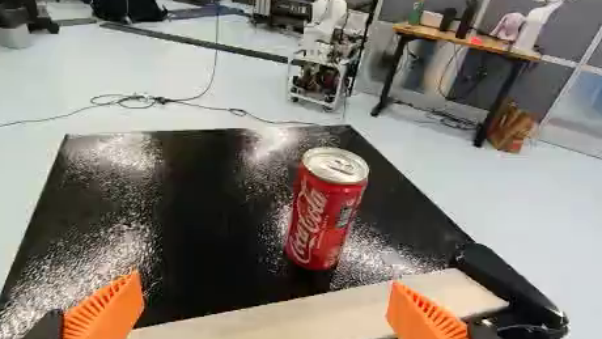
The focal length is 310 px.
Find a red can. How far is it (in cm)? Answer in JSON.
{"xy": [326, 215], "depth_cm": 25.3}
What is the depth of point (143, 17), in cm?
469.9
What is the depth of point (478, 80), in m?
2.816
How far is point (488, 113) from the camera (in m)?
2.630
